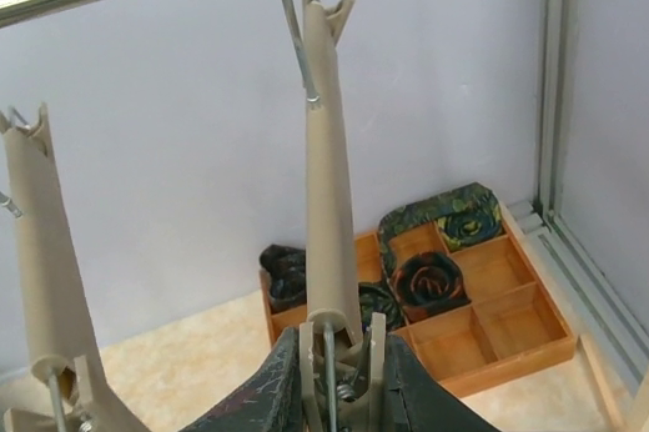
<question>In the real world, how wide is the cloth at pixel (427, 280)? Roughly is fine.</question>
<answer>approx. 85 millimetres</answer>
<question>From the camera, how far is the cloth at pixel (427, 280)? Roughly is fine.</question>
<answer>approx. 690 millimetres</answer>
